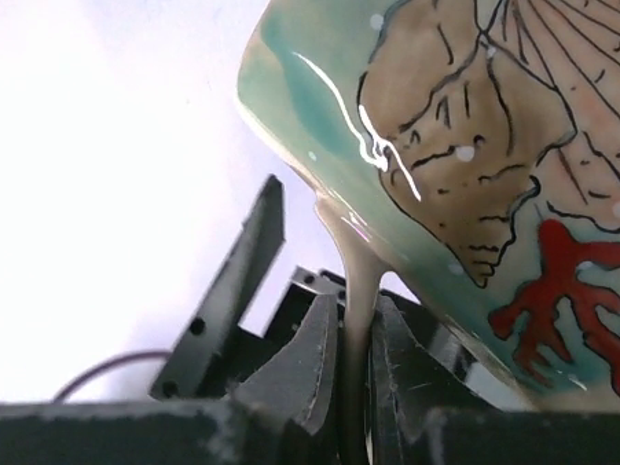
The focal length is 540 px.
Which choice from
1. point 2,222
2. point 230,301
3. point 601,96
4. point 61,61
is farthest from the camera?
point 2,222

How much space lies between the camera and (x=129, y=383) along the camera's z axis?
0.942m

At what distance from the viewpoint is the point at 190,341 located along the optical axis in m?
0.261

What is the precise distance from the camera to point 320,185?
107 mm

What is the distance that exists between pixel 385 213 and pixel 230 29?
709 millimetres

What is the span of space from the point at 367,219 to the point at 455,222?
17mm

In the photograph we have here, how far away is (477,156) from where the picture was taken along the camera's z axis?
92 millimetres

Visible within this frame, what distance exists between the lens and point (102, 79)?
0.752 meters

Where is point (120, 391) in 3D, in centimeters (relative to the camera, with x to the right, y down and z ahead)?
(-32.2, 27.2, 94.6)

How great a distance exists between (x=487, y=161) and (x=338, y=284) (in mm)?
209

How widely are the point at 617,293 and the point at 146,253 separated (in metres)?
0.851

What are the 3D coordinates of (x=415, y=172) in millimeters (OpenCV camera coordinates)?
(19, -11, 96)

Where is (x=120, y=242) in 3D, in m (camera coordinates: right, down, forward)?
(-0.292, 0.016, 0.865)

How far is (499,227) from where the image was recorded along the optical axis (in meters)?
0.094

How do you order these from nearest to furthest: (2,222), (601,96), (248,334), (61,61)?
1. (601,96)
2. (248,334)
3. (61,61)
4. (2,222)

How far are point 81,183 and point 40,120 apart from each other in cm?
10.0

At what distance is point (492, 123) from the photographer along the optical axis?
9.1 cm

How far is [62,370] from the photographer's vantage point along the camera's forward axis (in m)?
0.959

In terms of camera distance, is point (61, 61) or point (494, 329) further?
point (61, 61)

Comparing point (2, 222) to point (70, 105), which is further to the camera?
point (2, 222)

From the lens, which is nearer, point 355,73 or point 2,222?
point 355,73

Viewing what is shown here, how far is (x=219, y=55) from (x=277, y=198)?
1.904ft

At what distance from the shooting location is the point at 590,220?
8.8cm
